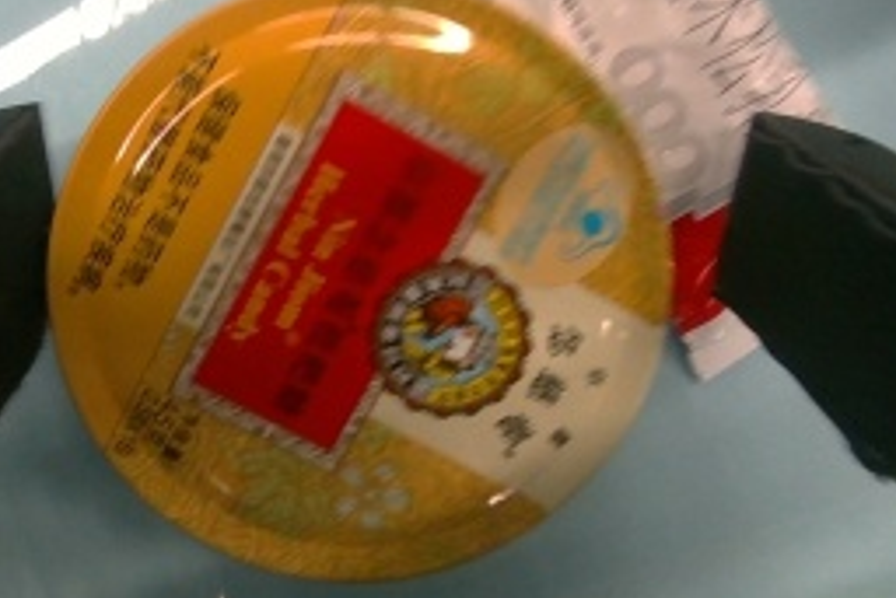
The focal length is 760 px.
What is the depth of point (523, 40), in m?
0.08
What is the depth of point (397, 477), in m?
0.08
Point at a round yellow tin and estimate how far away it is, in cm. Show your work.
Location: (362, 278)
Opposite edges: (140, 493), (573, 61)
Size in pixels = sqrt((573 - 140)^2 + (493 - 61)^2) = 612 px
Real size: about 6.2 cm
Depth = focal length * real size / size in pixels = 760 * 6.2 / 612 = 7.7 cm
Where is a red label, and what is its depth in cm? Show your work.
Location: (386, 190)
Opposite edges: (260, 417), (415, 139)
Size in pixels = sqrt((415 - 260)^2 + (417 - 139)^2) = 318 px
Real size: about 3.2 cm
Depth = focal length * real size / size in pixels = 760 * 3.2 / 318 = 7.6 cm
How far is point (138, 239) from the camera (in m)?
0.07
